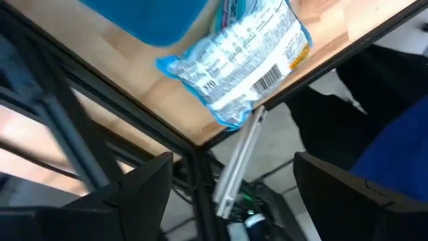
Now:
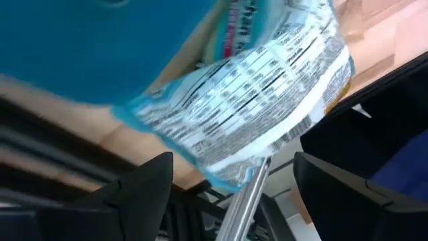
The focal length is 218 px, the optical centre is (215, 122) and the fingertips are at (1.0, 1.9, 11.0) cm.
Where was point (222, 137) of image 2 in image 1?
[221, 78]
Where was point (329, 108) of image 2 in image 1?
[293, 65]
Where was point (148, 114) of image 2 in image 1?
[177, 64]
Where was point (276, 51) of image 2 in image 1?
[249, 22]
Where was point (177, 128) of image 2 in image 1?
[194, 73]
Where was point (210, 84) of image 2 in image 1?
[213, 44]
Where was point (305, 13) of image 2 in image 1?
[265, 0]
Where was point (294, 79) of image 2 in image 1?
[262, 40]
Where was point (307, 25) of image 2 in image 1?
[266, 6]
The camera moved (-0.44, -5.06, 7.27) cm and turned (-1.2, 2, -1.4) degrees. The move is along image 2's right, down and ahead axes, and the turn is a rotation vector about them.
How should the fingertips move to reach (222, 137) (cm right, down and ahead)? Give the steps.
Match in image 1: (221, 78)
Lens distortion: small
Corrected for the turn = (221, 78) rotated by (1.2, -2, 1.4) degrees = (215, 73)
Disparity in y = 73 - 137 = -64 px
Pixels from centre = 73 - 122 = -49 px
Depth = (focal length · move down - pixels from centre · move ahead) / disparity = (218 · (-5.06) - (-49) · 7.27) / (-64) = (-1103.08 - (-356.23)) / (-64) = -746.85 / (-64) = 11.7 cm
Right of the camera = (x - centre x) · depth / focal length = (222 - 215) · 11.7 / 218 = 0.4 cm
Down from the camera = (y - centre y) · depth / focal length = (137 - 122) · 11.7 / 218 = 0.8 cm
Offset = (right, down, depth) - fingertips = (0.4, 0.8, 11.7) - (1.0, 1.9, 11.0) = (-0.6, -1.1, 0.7) cm
If I closed now, would that point be between the fingertips? maybe
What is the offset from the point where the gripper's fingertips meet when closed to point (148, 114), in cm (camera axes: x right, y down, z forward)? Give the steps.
Match in image 1: (177, 64)
Lens distortion: small
Corrected for the turn = (177, 64) rotated by (1.2, -2, 1.4) degrees = (170, 58)
Disparity in y = 58 - 114 = -56 px
Pixels from centre = 58 - 122 = -64 px
Depth = (focal length · move down - pixels from centre · move ahead) / disparity = (218 · (-5.06) - (-64) · 7.27) / (-56) = (-1103.08 - (-465.28)) / (-56) = -637.8 / (-56) = 11.4 cm
Right of the camera = (x - centre x) · depth / focal length = (148 - 215) · 11.4 / 218 = -3.5 cm
Down from the camera = (y - centre y) · depth / focal length = (114 - 122) · 11.4 / 218 = -0.4 cm
Offset = (right, down, depth) - fingertips = (-3.5, -0.4, 11.4) - (1.0, 1.9, 11.0) = (-4.5, -2.3, 0.4) cm
If I closed now, would that point be between the fingertips? no
